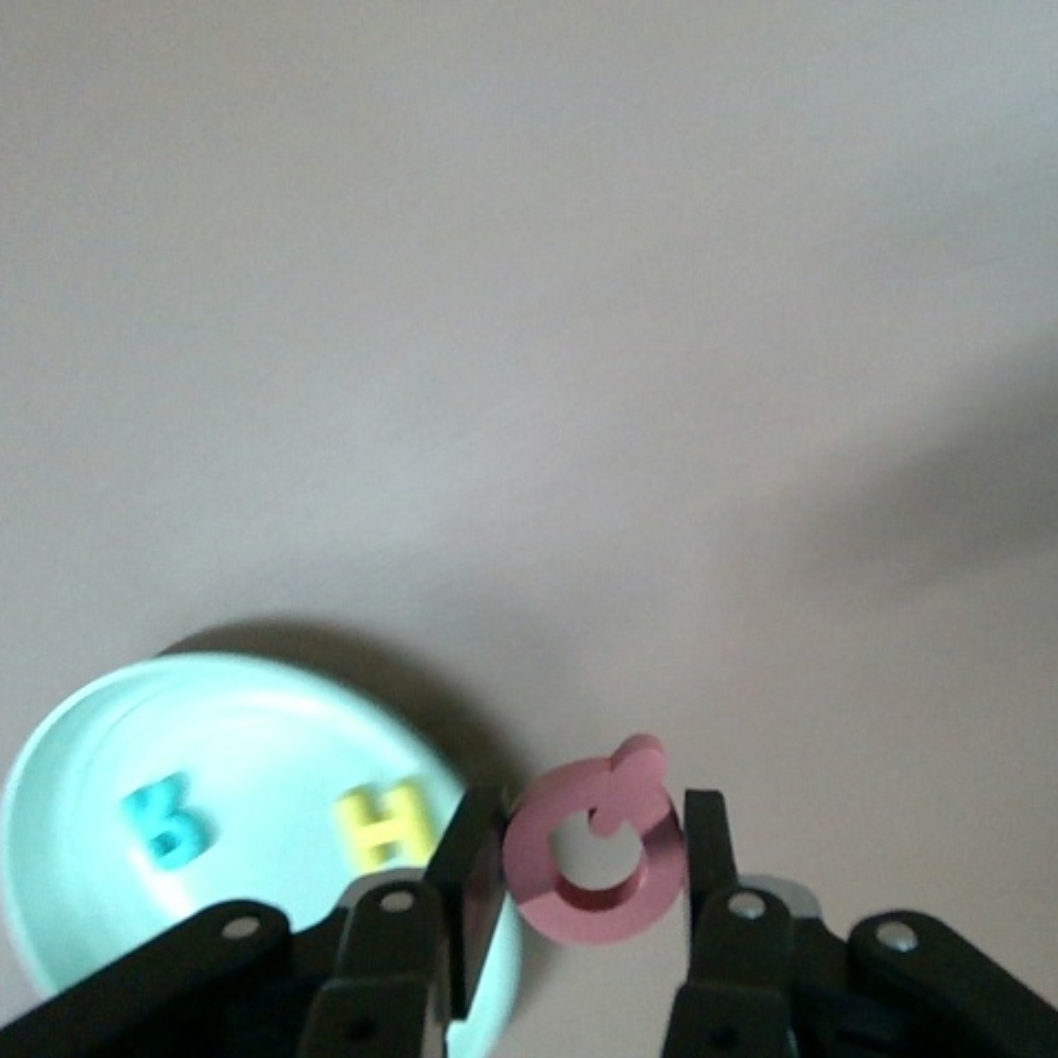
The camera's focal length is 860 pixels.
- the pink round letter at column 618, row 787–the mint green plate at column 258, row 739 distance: 218 mm
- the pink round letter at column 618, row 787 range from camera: 149 mm
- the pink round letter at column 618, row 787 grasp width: 32 mm
